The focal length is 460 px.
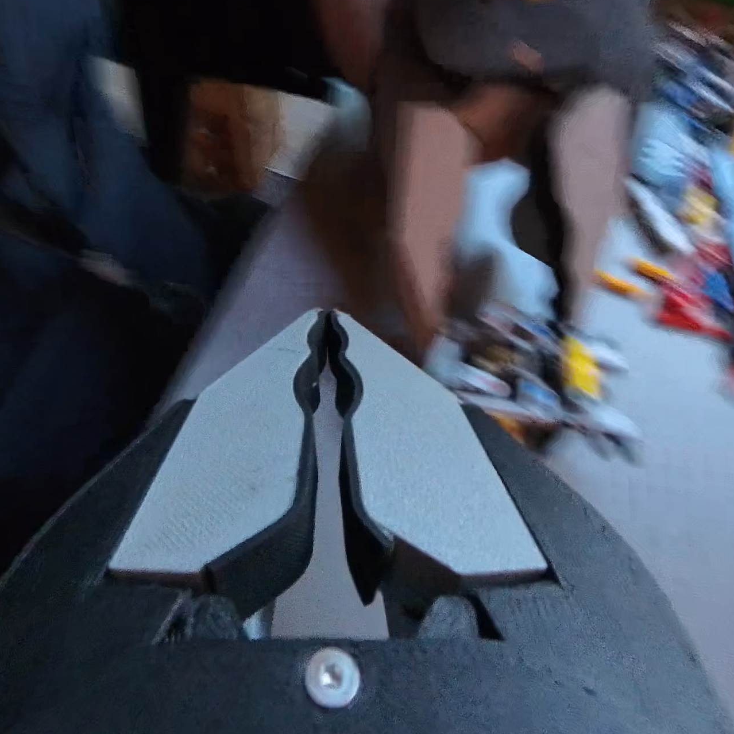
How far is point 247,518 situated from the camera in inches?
2.77

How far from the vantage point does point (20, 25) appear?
0.144 meters

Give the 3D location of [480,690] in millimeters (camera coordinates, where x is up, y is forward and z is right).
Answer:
(-34, 51, 11)

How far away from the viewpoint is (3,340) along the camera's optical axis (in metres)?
0.153

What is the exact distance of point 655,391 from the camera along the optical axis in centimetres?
21.2

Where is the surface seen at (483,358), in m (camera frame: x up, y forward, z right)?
(0.004, 0.189, 0.045)

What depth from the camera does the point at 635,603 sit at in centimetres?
6.5

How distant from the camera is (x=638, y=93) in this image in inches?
6.71

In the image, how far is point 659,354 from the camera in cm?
22.1

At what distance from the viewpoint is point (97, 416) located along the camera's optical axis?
0.189 metres

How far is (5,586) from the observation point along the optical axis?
59mm

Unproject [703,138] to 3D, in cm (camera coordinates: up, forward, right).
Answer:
(13.0, 27.9, 18.8)
